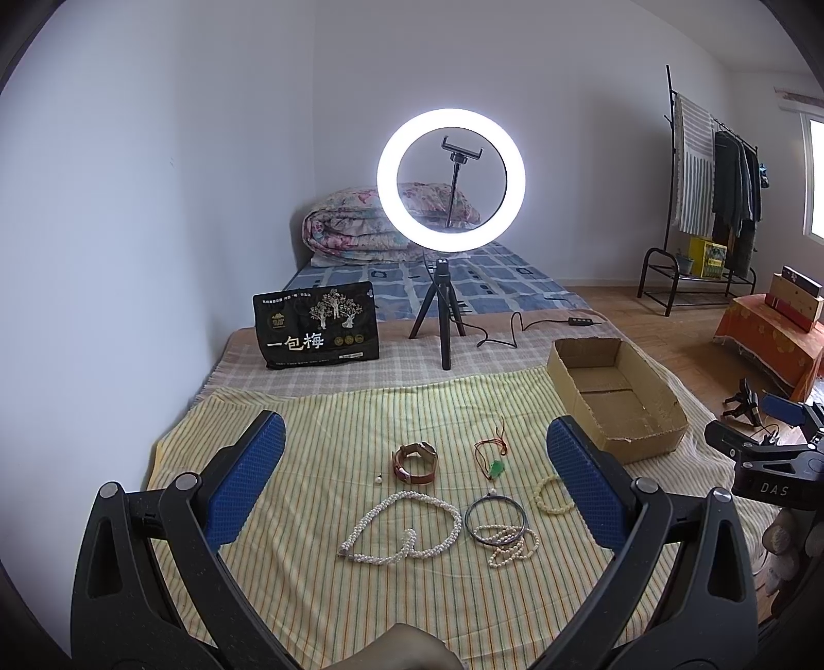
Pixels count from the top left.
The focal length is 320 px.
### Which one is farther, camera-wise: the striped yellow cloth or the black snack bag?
The black snack bag, it's more distant.

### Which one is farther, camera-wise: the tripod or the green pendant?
The tripod, it's more distant.

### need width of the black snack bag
Best guess: 5.8 inches.

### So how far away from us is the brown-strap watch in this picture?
15.2 inches, roughly.

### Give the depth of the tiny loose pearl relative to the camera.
It's 14.0 inches away.

